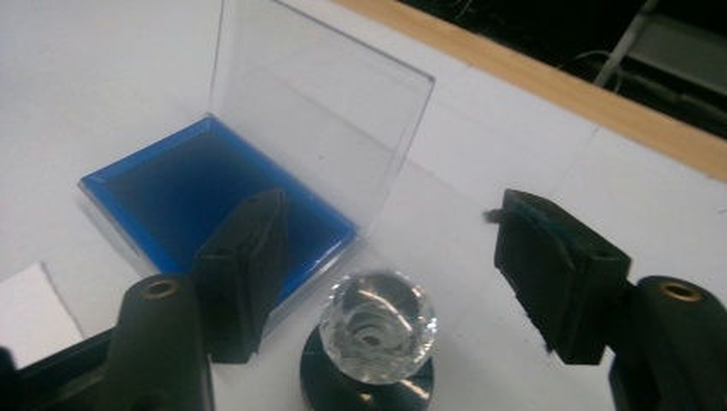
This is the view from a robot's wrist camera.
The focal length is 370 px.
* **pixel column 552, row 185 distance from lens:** 0.25 meters.
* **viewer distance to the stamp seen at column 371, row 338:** 0.11 meters.
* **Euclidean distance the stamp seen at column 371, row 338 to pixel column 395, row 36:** 0.33 meters.
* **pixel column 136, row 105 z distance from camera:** 0.27 meters.
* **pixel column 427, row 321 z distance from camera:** 0.11 meters.
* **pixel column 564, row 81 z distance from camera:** 0.37 meters.
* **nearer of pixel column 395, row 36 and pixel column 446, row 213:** Pixel column 446, row 213.
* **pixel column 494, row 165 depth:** 0.25 meters.
